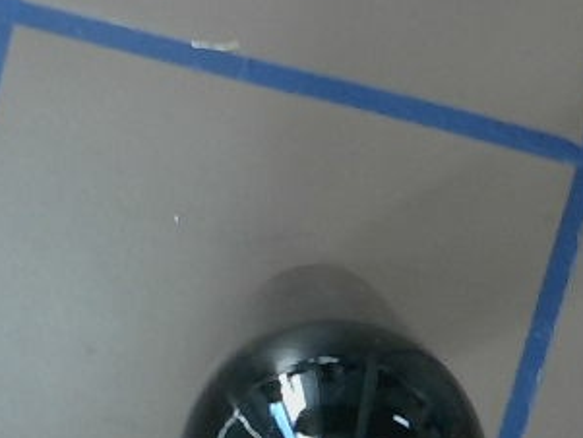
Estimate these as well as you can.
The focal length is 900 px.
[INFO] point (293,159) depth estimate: 14.1 inches.
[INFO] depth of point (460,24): 14.0 inches.
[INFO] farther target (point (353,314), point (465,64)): Point (465,64).
